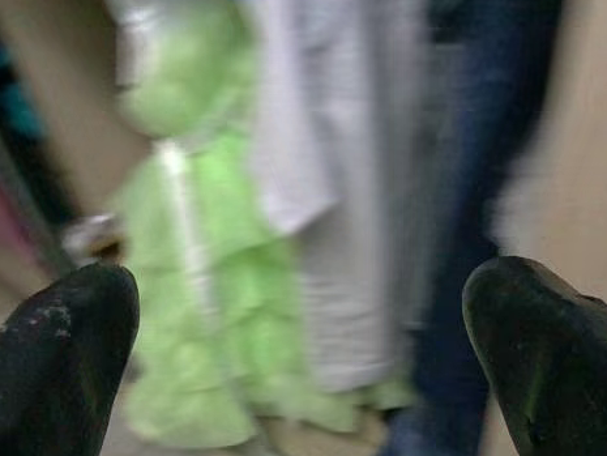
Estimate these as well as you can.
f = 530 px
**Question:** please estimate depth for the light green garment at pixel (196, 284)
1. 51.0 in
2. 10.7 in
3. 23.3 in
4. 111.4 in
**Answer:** 3

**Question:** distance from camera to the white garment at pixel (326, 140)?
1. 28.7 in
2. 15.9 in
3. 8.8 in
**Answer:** 2

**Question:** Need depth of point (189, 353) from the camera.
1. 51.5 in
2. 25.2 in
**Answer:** 2

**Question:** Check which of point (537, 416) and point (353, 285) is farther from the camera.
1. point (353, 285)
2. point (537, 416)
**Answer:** 1

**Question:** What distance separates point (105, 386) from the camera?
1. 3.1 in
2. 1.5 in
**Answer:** 1

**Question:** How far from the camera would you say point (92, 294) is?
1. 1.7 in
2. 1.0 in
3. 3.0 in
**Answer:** 3

